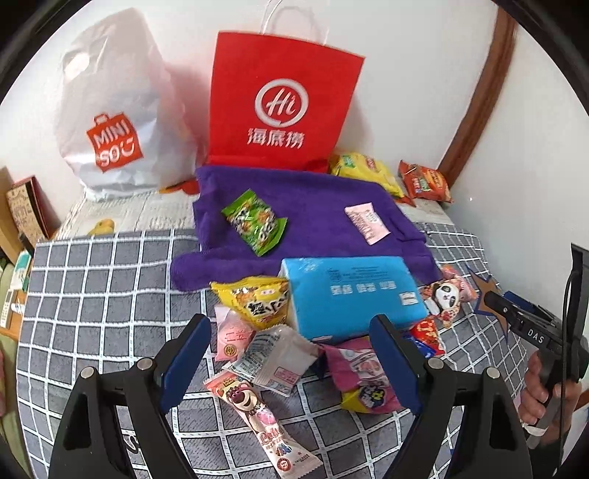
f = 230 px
- which of the blue tissue pack at <349, 294> and the white packet at <274, 359> does the camera see from farther away
Options: the blue tissue pack | the white packet
- the blue tissue pack
- Depth comparison between the pink packet at <366, 223> and the pink bag at <362, 376>: which is farther?
Options: the pink bag | the pink packet
- the pink packet
- Which of the bear-print bar at <254, 416> and the green snack packet at <255, 223> is at the greater distance from the camera?
Options: the green snack packet | the bear-print bar
- the green snack packet
- Let me know the depth of the yellow packet at <257, 300>.
Options: 85 mm | 888 mm | 406 mm | 185 mm
- 185 mm
- How wide does the green snack packet at <255, 223> measure?
Options: 34 mm | 53 mm | 82 mm
- 53 mm
- Which is the more faraway one, the purple towel at <317, 206> or the red Hi paper bag at <280, 103>?
Options: the purple towel | the red Hi paper bag
- the purple towel
